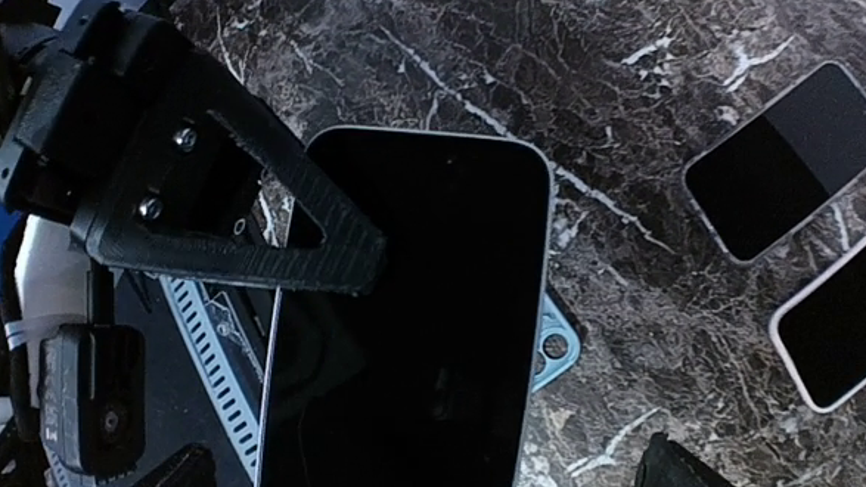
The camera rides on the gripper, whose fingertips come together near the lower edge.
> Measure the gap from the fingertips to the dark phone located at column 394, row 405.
3.5 cm
